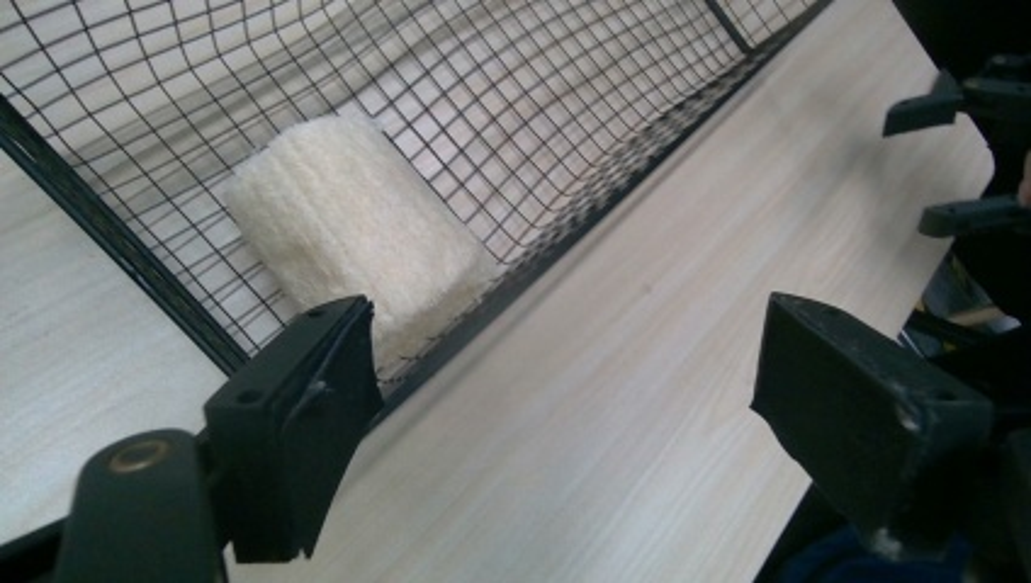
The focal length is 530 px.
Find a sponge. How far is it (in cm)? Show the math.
Location: (353, 231)
Edges: (270, 141), (440, 332)
Apparent span = √((440 - 270)² + (332 - 141)²) = 256 px
True span ≈ 8.2 cm
Depth = focal length · true span / apparent span = 530 · 8.2 / 256 = 17.0 cm
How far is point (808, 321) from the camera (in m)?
0.084
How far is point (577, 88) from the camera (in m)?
0.294
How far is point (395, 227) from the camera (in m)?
0.168
